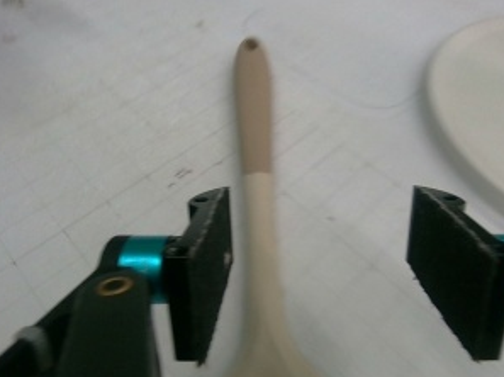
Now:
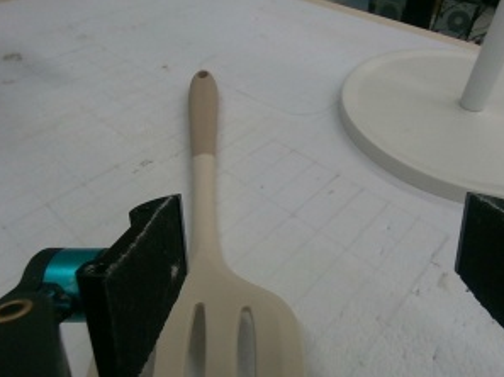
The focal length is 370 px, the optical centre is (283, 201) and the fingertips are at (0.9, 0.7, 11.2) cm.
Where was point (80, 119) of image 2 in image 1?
[99, 100]
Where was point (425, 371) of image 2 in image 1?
out of view
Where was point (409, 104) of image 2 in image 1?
out of view
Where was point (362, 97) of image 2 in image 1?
[457, 88]
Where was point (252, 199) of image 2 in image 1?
[319, 238]
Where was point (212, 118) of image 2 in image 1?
[266, 112]
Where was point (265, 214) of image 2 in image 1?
[337, 263]
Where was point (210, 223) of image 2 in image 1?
[269, 276]
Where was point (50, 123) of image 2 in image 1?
[62, 104]
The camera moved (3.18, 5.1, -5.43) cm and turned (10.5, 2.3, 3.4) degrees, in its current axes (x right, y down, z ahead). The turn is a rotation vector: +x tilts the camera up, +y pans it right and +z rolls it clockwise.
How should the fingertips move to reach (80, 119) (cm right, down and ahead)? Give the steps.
In image 1: (99, 100)
Lens distortion: small
Without the rotation = (99, 100) rotated by (-10.5, -2.3, -3.4) degrees = (82, 180)
Parallax in y = 180 - 119 = 61 px
Pixels from centre = 180 - 201 = -21 px
Depth = (focal length * move down - pixels from centre * move ahead) / parallax = (370 * 5.1 - (-21) * (-5.43)) / 61 = (1887 - 114.03) / 61 = 1772.97 / 61 = 29.1 cm
Right of the camera = (x - centre x) * depth / focal length = (80 - 283) * 29.1 / 370 = -16.0 cm
Down from the camera = (y - centre y) * depth / focal length = (119 - 201) * 29.1 / 370 = -6.4 cm
From the fingertips = (right, down, depth) - fingertips = (-16.0, -6.4, 29.1) - (0.9, 0.7, 11.2) = (-16.9, -7.1, 17.9) cm
Is that point where the fingertips would close? no
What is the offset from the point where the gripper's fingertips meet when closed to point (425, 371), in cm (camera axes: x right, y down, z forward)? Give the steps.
In image 1: out of view, so can't triangulate
Depth by eye: about 15.8 cm
Right of the camera = (x - centre x) * depth / focal length = (425 - 283) * 15.8 / 370 = 6.1 cm
Down from the camera = (y - centre y) * depth / focal length = (371 - 201) * 15.8 / 370 = 7.3 cm
From the fingertips = (right, down, depth) - fingertips = (6.1, 7.3, 15.8) - (0.9, 0.7, 11.2) = (5.2, 6.6, 4.6) cm
Is that point where the fingertips would close? no
